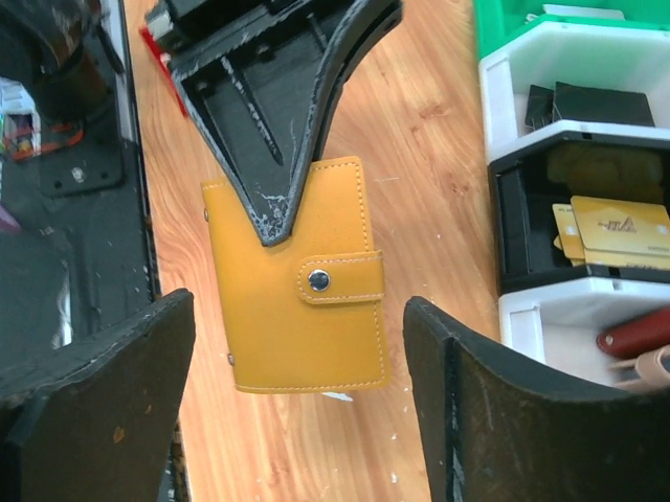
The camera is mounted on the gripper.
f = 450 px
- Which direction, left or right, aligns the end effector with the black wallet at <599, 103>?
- Right
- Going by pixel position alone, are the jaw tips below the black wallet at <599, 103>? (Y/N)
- Y
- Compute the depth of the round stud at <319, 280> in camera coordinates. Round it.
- 0.20 metres
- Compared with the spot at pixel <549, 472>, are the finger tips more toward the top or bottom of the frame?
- Top
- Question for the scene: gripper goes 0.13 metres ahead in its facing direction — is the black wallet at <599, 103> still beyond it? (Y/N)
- Y
